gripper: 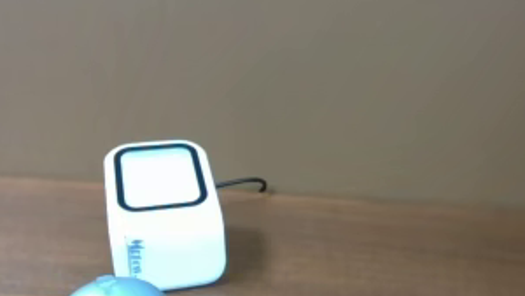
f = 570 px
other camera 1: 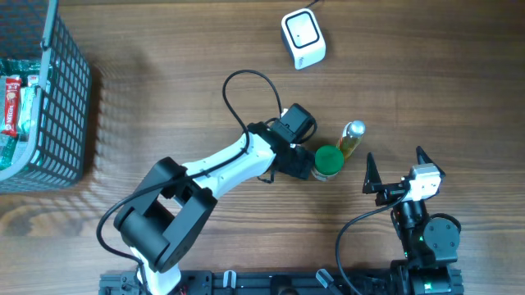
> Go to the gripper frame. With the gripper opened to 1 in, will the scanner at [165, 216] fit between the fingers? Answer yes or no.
no
